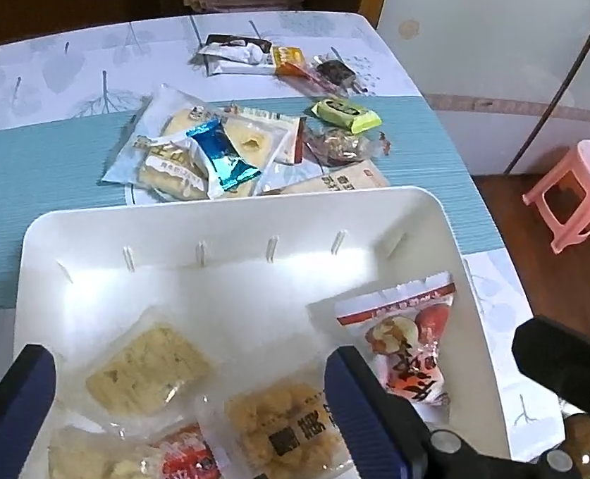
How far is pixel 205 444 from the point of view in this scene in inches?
10.55

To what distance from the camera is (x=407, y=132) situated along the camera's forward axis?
50.1 centimetres

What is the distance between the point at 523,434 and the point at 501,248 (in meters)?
0.195

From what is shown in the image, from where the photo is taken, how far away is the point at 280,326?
35.0cm

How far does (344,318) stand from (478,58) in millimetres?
925

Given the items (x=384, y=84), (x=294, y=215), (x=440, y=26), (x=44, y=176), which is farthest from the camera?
(x=440, y=26)

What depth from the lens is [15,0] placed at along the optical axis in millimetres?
1044

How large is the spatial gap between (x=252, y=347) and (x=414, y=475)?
0.273 m

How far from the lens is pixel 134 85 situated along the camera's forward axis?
46.9 cm

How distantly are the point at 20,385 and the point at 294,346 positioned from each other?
0.907 feet

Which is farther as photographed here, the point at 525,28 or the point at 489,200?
the point at 489,200

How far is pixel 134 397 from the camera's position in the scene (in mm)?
273

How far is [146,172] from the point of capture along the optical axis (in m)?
0.375

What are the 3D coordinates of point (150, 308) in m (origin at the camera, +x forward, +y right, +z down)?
(0.335, -0.116, 0.056)

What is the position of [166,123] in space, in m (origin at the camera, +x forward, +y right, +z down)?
(0.402, -0.123, -0.115)

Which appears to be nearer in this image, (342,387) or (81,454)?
(342,387)

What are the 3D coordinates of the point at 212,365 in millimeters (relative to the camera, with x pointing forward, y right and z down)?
(321, -61, 97)

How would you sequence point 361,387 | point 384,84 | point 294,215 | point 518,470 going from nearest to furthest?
point 518,470, point 361,387, point 294,215, point 384,84

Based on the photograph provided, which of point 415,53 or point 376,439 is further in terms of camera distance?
point 415,53

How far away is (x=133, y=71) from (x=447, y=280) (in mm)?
426

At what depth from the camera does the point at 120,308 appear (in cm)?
33.0

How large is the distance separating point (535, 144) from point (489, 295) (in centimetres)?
121.3

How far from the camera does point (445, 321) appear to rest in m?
0.307
